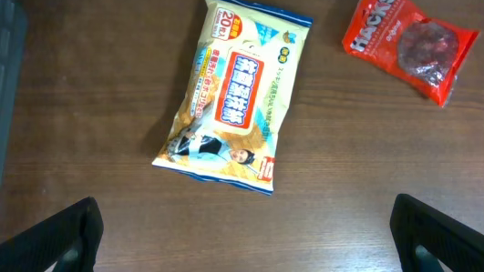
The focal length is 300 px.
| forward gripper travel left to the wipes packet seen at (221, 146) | 20cm. |
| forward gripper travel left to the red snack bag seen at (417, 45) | 30cm. |
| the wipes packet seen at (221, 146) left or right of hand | Left. |
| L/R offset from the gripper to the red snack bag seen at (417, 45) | 22cm right. |
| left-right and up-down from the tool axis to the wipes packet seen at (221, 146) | 3cm left, then 11cm down. |
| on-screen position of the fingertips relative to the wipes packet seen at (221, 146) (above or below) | Below. |
